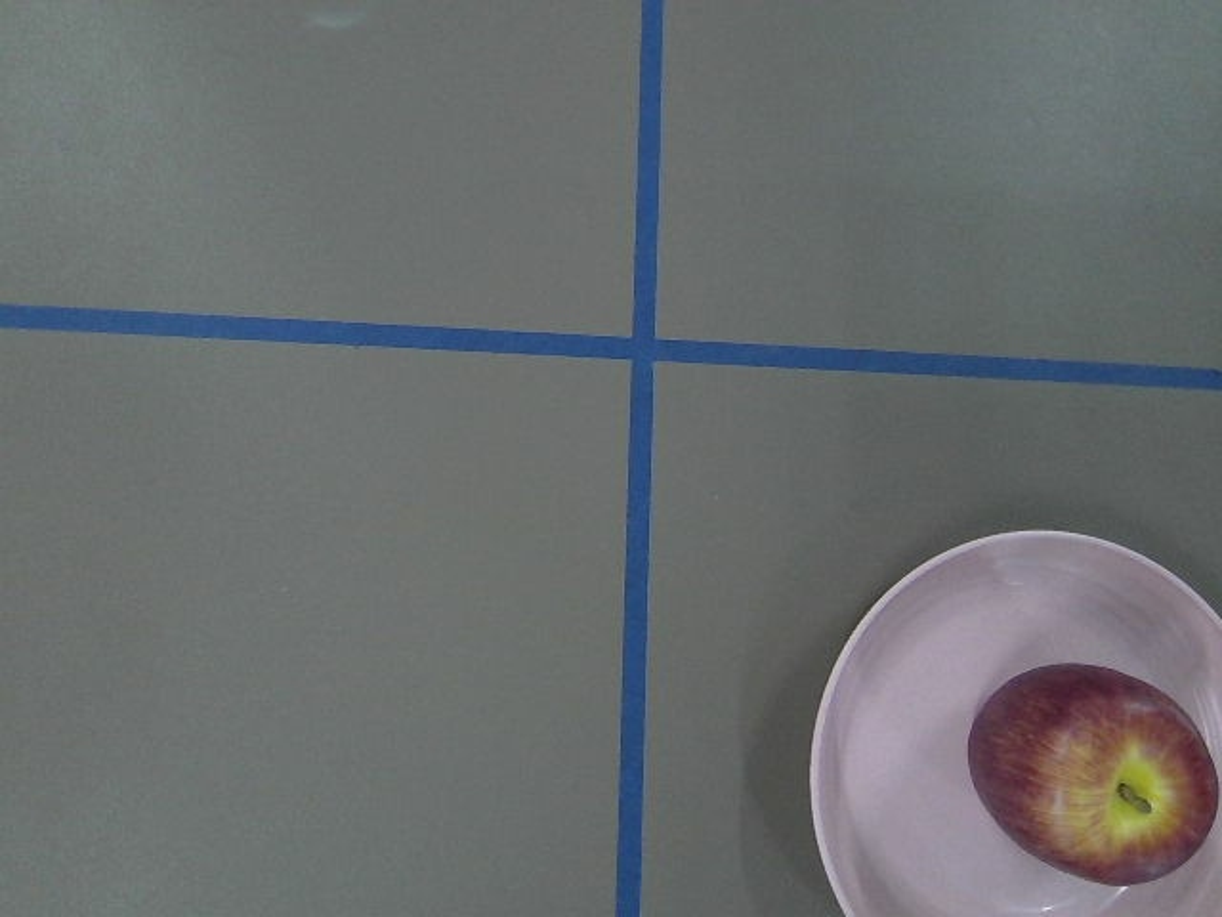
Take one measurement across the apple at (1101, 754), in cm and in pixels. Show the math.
True span: about 7.3 cm
Edge pixels: (1048, 861), (1139, 680)
Apparent span = sqrt((1139 - 1048)^2 + (861 - 680)^2) = 203 px
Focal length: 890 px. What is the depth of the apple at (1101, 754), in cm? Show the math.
Depth = focal length * true span / apparent span = 890 * 7.3 / 203 = 32.0 cm
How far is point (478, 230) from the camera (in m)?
0.388
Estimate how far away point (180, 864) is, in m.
0.351
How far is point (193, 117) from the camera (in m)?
0.383
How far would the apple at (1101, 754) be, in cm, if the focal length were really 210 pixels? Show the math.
Depth = focal length * true span / apparent span = 210 * 7.3 / 203 = 7.6 cm
